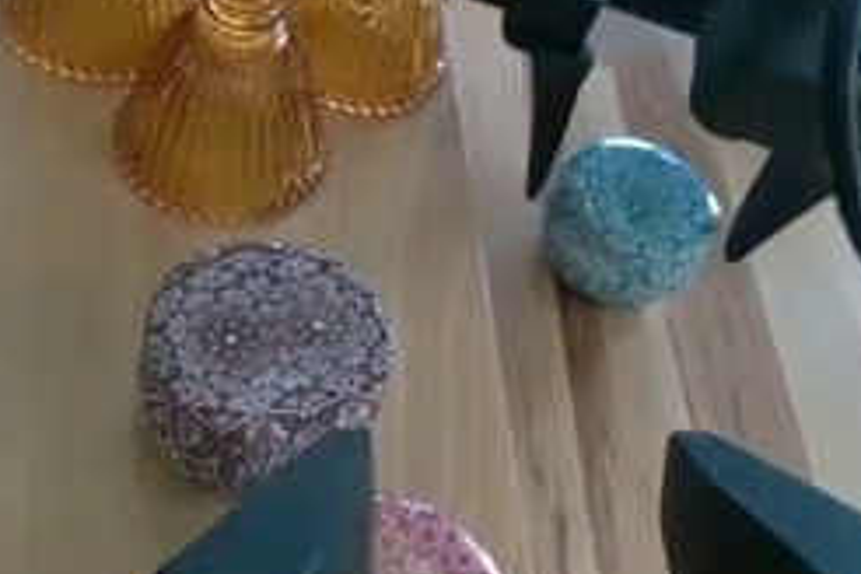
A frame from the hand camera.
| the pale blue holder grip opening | 5.9 cm |
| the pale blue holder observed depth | 40.9 cm |
